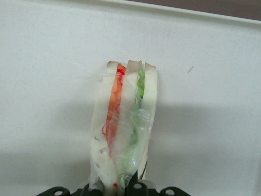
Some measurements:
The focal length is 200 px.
Operator: Straight-line distance, the cream tray near 33,61 to the sandwich near 124,122?
Robot: 12.0 cm
Operator: Estimate how far the spot at pixel 58,55 lies from the spot at pixel 183,103 in the physical scene.
Robot: 13.9 cm
Operator: Range to the spot at pixel 58,55?
Robot: 19.8 cm
